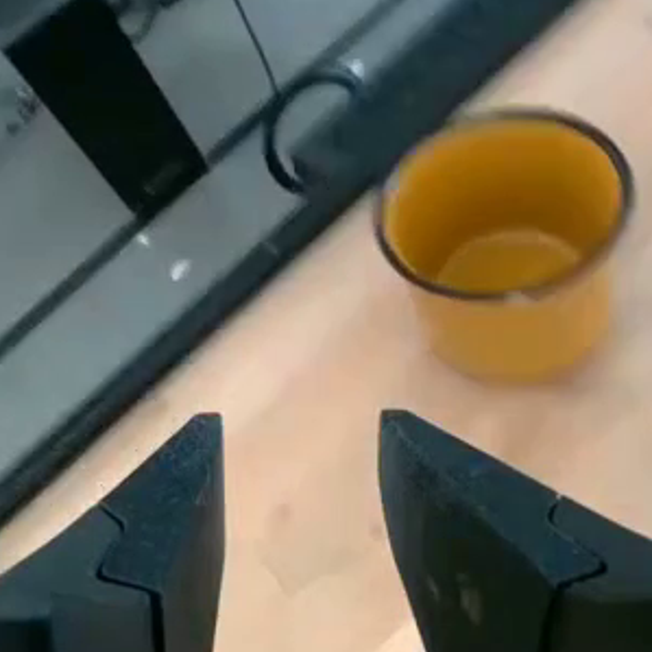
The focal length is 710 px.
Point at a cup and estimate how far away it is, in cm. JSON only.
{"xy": [502, 208], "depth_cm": 38.8}
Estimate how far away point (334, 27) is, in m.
2.08
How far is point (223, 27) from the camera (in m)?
2.33
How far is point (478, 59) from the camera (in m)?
0.51
